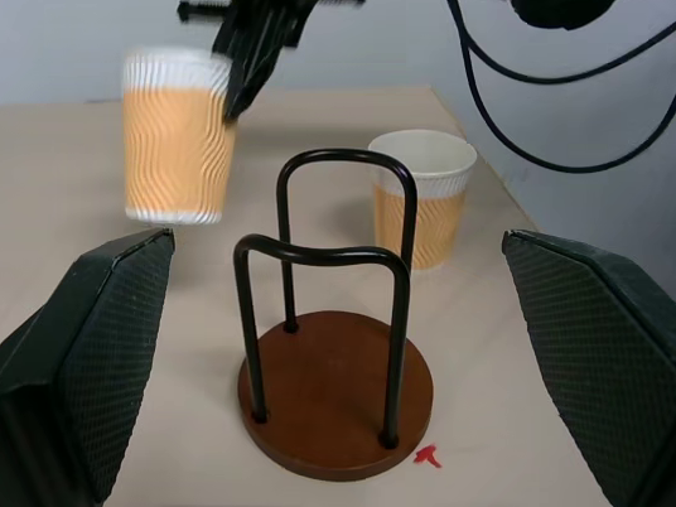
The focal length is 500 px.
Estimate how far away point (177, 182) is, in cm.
28.7
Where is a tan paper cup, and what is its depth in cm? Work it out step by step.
Pixel: (179, 144)
Endpoints: (179, 49), (179, 223)
Size in pixels = 223 - 49 = 174 px
Real size ≈ 9.8 cm
Distance = focal length × real size / size in pixels = 500 × 9.8 / 174 = 28.2 cm
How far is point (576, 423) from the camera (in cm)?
7.8
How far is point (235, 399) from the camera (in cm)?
27.4
